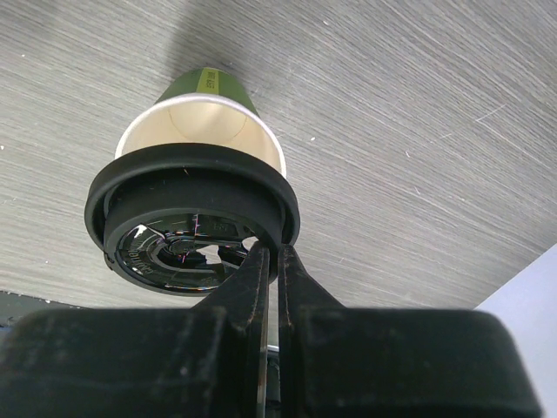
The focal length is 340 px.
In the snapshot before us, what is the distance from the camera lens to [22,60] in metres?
0.23

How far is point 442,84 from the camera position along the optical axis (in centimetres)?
28.8

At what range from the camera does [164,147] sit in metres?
0.12

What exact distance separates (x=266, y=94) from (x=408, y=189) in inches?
7.01

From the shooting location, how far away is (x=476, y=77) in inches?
11.35

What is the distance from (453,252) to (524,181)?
0.11 metres

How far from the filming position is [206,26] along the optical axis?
0.778 ft

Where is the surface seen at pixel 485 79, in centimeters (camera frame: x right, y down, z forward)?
(17.7, -11.1, 29.1)

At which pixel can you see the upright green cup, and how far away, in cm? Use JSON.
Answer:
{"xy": [211, 86], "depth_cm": 19.6}

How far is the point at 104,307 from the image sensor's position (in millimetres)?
388

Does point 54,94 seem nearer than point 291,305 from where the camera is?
No

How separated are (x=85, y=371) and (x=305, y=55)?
26.6 centimetres

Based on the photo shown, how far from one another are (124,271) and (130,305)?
27.8 cm

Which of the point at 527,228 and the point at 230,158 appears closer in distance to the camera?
the point at 230,158

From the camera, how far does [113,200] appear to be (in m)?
0.13

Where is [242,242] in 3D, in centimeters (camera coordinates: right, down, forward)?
(-1.5, 1.4, 14.1)

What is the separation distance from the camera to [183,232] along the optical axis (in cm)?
13.7

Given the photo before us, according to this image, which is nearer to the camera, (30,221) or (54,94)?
(54,94)
